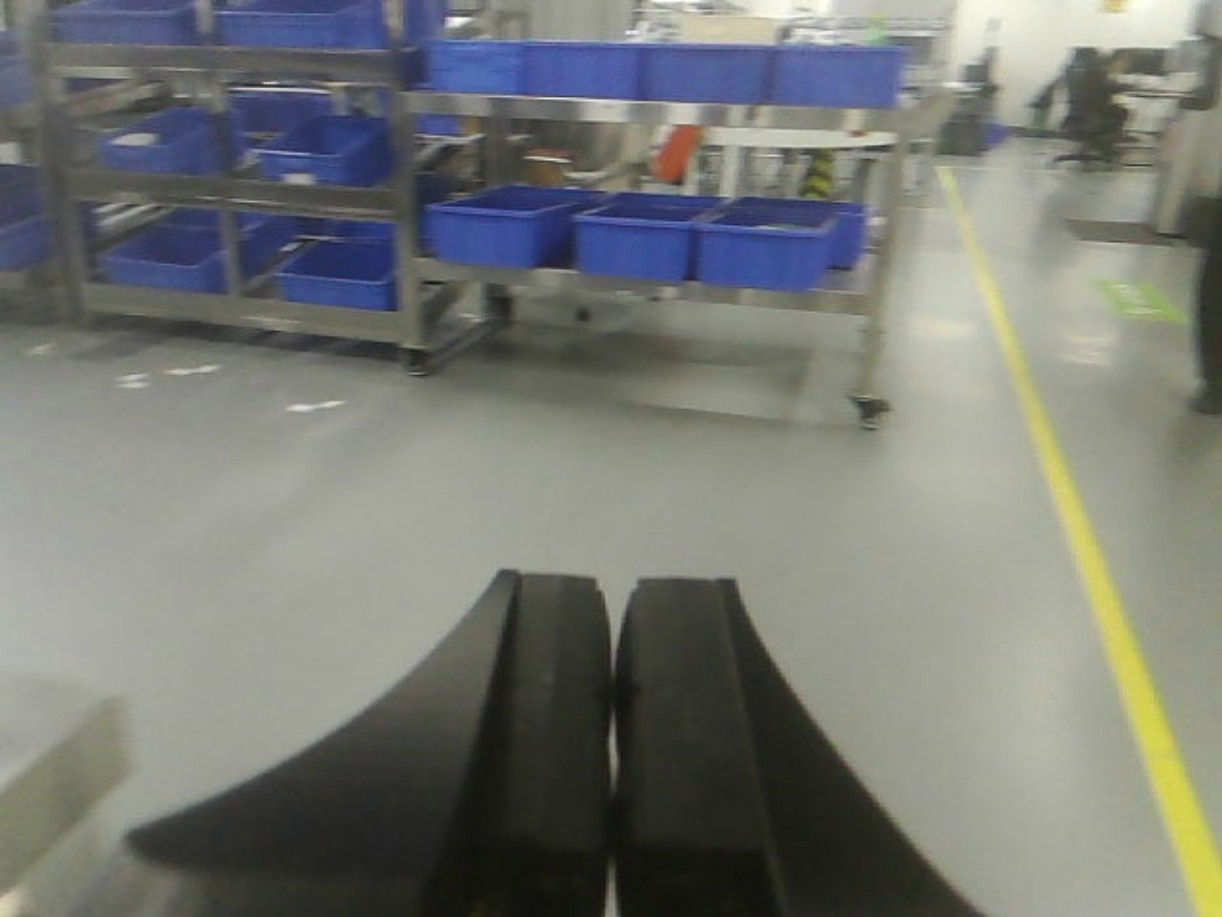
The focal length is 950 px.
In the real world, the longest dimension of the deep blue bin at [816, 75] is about 31 centimeters.
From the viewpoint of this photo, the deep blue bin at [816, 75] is 245 centimeters away.
